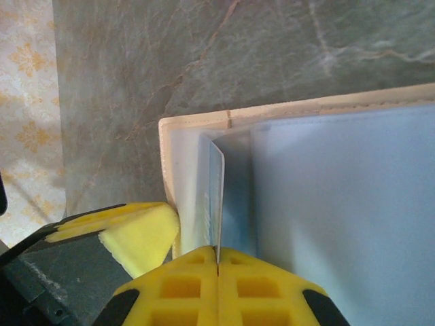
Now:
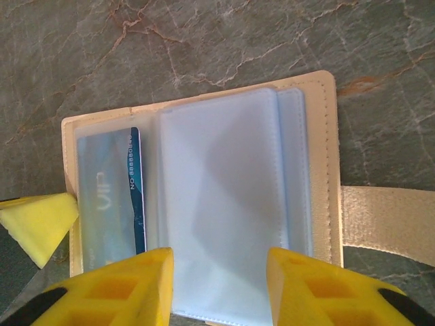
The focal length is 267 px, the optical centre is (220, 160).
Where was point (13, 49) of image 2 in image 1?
[125, 41]
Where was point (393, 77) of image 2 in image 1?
out of view
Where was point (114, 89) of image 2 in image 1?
[228, 78]
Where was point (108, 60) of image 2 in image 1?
[219, 38]
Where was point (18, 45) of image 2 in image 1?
[128, 35]
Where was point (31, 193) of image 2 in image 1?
[148, 194]
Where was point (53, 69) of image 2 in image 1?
[159, 58]
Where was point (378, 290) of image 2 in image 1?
on the gripper
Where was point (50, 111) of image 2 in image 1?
[159, 108]
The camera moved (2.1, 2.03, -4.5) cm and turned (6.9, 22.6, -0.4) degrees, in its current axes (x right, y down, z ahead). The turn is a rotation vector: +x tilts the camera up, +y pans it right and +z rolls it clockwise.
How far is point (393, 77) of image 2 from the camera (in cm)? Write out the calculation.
Match in image 1: out of view, so can't triangulate
Depth by eye ≈ 9.0 cm
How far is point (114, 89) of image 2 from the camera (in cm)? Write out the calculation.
Match in image 1: (228, 78)
Lens distortion: small
Corrected for the turn = (228, 78) rotated by (-6.9, -22.6, 0.4) degrees = (120, 108)
Disparity in y = 108 - 89 = 19 px
Pixels from centre = 108 - 160 = -52 px
Depth = (focal length × move down - pixels from centre × move ahead) / disparity = (267 × 2.03 - (-52) × (-4.5)) / 19 = (542.01 - 234) / 19 = 308.01 / 19 = 16.2 cm
